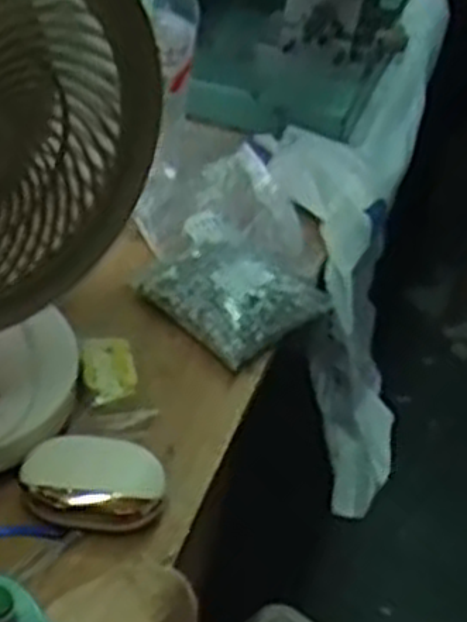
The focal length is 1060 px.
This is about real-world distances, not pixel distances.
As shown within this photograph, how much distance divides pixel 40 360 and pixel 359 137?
48.3cm

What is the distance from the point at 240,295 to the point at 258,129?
12.83 inches

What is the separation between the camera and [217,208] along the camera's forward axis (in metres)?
0.891

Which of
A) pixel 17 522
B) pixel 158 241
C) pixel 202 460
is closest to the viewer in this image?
pixel 17 522

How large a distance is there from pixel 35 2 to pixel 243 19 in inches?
21.37

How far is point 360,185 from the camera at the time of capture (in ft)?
3.239

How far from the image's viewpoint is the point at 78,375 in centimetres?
70.4

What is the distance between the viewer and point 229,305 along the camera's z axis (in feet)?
2.533

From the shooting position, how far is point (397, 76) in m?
1.224

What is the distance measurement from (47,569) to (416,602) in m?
1.052

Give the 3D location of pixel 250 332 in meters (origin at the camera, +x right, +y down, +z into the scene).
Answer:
(0.012, 0.016, 0.766)

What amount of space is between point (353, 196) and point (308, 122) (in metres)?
0.122

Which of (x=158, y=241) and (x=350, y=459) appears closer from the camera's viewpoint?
(x=158, y=241)

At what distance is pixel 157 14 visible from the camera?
34.33 inches

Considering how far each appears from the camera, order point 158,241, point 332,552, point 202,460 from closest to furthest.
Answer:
point 202,460
point 158,241
point 332,552

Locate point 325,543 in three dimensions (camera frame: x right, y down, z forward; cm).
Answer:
(13.3, 33.8, 152.8)

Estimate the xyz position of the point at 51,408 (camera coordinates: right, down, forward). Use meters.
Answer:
(-0.115, 0.062, 0.665)

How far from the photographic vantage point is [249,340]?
2.518 feet

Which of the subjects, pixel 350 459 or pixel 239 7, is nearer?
pixel 350 459

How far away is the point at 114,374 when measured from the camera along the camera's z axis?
71.9 centimetres

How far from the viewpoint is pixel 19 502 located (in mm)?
630

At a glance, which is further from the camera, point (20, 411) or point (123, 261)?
point (123, 261)

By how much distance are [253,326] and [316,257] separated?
15.0cm
